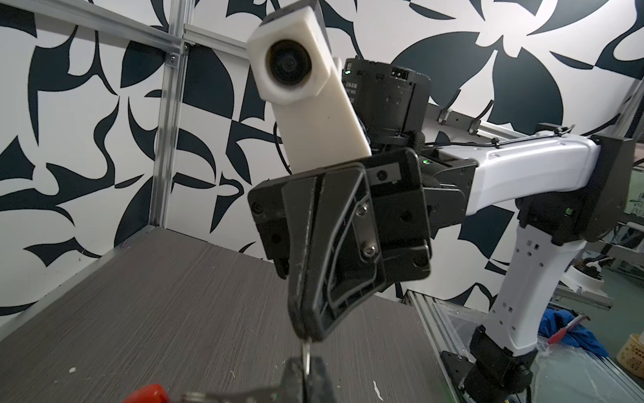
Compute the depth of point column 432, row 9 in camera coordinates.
Depth: 63.7 cm.

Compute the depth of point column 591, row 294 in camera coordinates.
Depth: 111.5 cm.

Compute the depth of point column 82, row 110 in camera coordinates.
Depth: 46.0 cm.

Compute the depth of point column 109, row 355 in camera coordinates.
Depth: 39.6 cm.

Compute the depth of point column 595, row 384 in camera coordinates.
Depth: 74.2 cm.

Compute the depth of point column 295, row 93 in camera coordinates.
Depth: 13.7 cm.

